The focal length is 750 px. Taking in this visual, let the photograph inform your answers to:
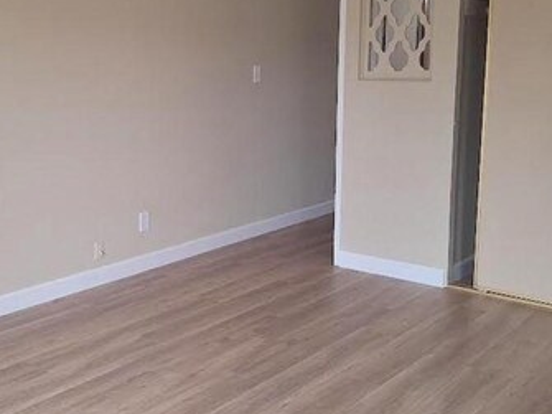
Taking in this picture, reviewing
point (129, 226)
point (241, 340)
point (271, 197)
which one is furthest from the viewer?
point (271, 197)

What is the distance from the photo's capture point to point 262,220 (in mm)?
5938

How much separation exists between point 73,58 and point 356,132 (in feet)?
6.20

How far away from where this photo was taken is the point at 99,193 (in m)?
4.46

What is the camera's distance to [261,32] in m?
5.62

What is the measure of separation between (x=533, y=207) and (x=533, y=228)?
4.9 inches

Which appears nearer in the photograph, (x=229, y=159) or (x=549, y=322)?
(x=549, y=322)

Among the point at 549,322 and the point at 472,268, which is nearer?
the point at 549,322

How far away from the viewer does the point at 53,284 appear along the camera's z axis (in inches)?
167

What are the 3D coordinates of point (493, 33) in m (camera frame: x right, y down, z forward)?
(1.23, -0.99, 4.37)

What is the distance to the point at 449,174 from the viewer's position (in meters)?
4.60

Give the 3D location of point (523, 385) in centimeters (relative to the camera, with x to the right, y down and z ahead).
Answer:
(106, 76, 340)

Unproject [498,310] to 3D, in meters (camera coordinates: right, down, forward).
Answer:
(1.23, 0.57, 4.34)

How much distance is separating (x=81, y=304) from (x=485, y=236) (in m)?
2.40

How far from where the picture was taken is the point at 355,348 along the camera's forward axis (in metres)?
3.72

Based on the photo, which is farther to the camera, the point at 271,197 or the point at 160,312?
the point at 271,197

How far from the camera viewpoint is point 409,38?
468cm

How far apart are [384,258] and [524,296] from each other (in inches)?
34.4

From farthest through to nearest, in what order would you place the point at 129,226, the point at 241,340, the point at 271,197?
the point at 271,197, the point at 129,226, the point at 241,340

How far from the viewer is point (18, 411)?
2.94m

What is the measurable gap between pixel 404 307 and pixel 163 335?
4.60 ft

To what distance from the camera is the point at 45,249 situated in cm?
417

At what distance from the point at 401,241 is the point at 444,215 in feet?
1.16
